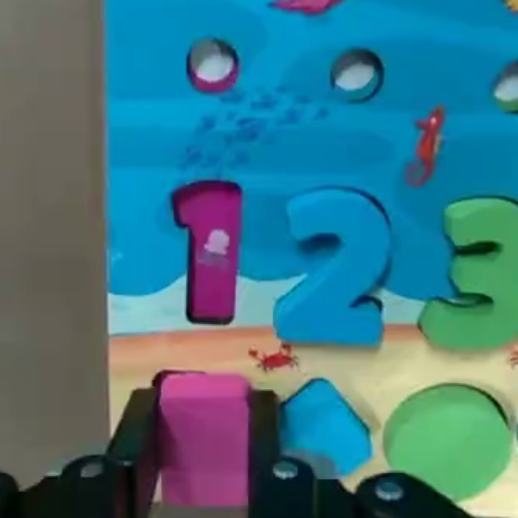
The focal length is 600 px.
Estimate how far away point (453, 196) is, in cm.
14.5
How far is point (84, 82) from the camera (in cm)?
14.3
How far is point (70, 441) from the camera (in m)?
0.18
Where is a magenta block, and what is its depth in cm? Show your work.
Position in the image: (202, 405)
Endpoints: (204, 374), (204, 506)
Size in pixels = 506 - 374 = 132 px
Real size: about 3.2 cm
Depth = focal length * real size / size in pixels = 600 * 3.2 / 132 = 14.5 cm
